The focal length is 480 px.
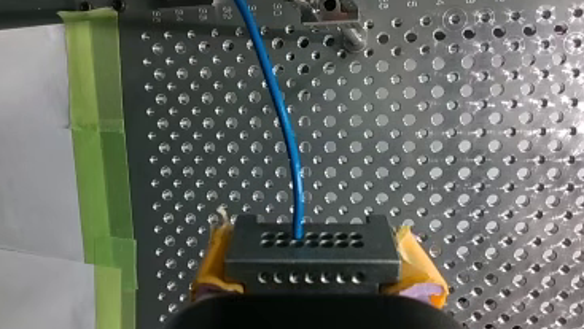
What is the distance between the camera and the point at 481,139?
1.137 ft

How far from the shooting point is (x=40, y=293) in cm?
45.4

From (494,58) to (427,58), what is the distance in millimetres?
46

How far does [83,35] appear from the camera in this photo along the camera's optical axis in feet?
1.339

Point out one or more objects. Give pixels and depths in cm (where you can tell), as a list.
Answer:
- blue cable [280, 115]
- white sheet [15, 131]: 43.8 cm
- perforated table [482, 169]: 34.9 cm
- dark connector [312, 247]: 11.3 cm

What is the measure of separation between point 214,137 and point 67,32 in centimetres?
15.3

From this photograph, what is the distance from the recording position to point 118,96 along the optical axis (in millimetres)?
408

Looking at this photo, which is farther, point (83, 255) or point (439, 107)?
point (83, 255)

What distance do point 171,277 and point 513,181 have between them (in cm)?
28.8

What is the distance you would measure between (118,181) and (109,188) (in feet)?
0.037

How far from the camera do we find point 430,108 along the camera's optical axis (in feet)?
1.154

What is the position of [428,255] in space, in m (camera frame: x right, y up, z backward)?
(0.105, -0.070, -0.365)

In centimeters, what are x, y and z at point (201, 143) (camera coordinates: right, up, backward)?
(-7.4, 1.7, -39.6)

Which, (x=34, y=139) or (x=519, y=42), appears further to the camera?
(x=34, y=139)

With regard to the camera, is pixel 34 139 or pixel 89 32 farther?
pixel 34 139

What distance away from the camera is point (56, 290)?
44.8 cm

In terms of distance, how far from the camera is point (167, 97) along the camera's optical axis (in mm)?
398

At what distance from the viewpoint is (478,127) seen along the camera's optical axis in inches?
13.62
